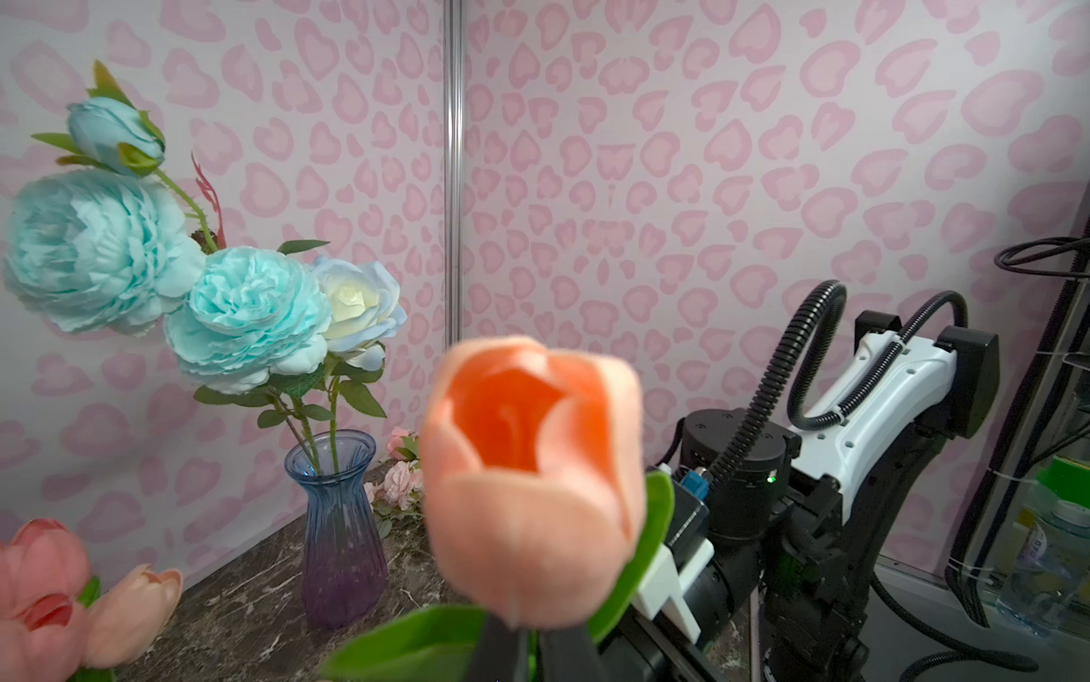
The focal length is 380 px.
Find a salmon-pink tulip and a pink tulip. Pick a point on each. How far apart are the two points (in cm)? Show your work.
Salmon-pink tulip: pixel (569, 538), depth ≈ 7.0 cm
Pink tulip: pixel (130, 614), depth ≈ 19.3 cm
Offset in the image plane ≈ 23.2 cm
Depth offset = 19.3 − 7.0 = 12.3 cm
Distance = √(offset in the image plane² + depth offset²) = √(23.2² + 12.3²) = 26.3 cm
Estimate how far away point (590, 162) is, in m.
0.760
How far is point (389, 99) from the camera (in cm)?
73.5
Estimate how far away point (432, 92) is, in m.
0.821
